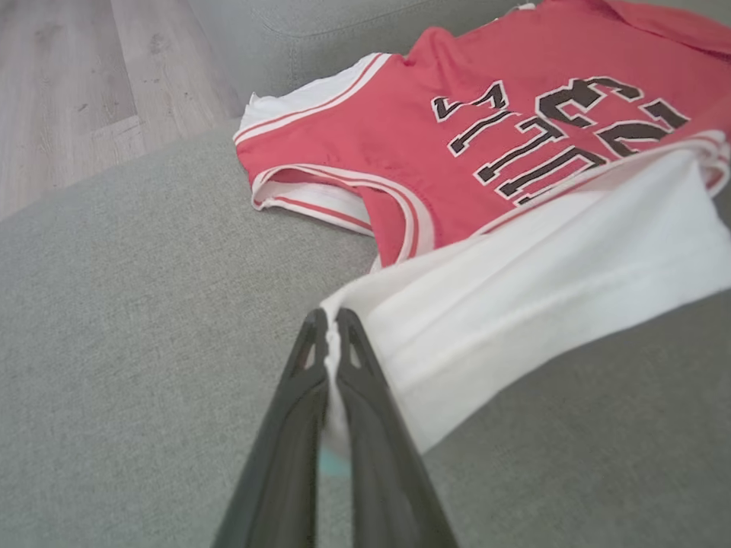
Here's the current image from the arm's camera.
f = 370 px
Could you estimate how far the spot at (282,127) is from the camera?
28.8 cm
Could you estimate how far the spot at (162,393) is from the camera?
18.5 cm
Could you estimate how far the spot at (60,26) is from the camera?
130.1 cm
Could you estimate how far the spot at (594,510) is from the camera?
15.6 cm
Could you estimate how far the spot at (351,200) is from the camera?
24.0 cm
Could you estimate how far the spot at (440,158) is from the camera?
25.7 cm
